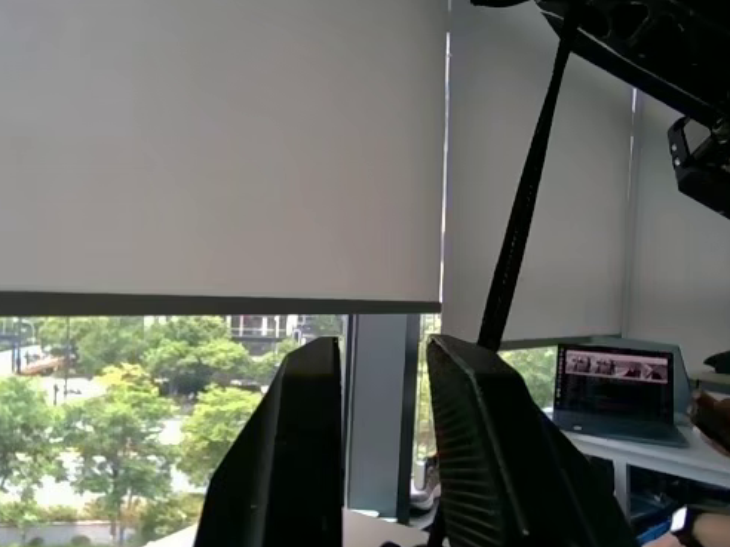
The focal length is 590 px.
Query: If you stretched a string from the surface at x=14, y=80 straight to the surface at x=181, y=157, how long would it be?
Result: The surface at x=181, y=157 lies at a distance from the surface at x=14, y=80 of about 6.7 inches.
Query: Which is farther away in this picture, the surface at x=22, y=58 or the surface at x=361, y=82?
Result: Ranking the surface at x=22, y=58 and the surface at x=361, y=82 by depth, the farther comes out as the surface at x=361, y=82.
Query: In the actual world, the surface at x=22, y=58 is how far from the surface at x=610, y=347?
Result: The estimated distance from the surface at x=610, y=347 to the surface at x=22, y=58 is 39.7 inches.
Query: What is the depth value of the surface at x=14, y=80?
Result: Seen from the camera, the surface at x=14, y=80 lies at a depth of 19.7 inches.
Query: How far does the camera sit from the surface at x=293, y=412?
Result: The estimated depth of the surface at x=293, y=412 from the camera is 2.8 inches.
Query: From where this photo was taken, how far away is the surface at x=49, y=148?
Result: The surface at x=49, y=148 has a depth from the camera of 20.5 inches.
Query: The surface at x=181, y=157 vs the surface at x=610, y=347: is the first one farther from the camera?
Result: nope
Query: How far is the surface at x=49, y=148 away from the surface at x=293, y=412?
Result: Between the surface at x=49, y=148 and the surface at x=293, y=412, the distance is 21.4 inches.
